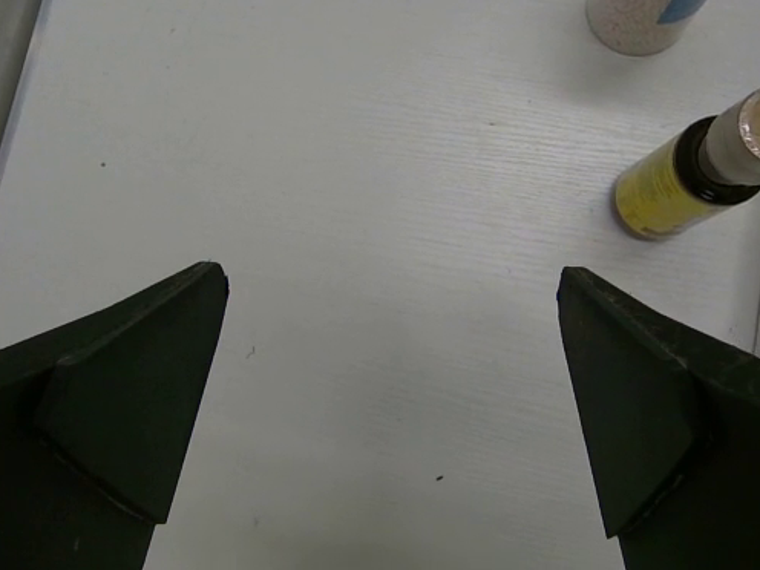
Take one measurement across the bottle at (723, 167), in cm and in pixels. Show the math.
Real span ≈ 3.5 cm
Endpoints: (699, 121), (741, 203)
Span in the image = √((741 - 699)² + (203 - 121)²) = 92 px
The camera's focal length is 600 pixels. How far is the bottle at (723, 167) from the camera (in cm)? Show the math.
Depth = focal length × real span / span in the image = 600 × 3.5 / 92 = 22.8 cm
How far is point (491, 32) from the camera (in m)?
0.360
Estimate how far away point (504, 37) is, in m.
0.359
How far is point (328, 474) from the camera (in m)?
0.332
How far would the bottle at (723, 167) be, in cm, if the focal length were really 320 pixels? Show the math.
Depth = focal length × real span / span in the image = 320 × 3.5 / 92 = 12.2 cm
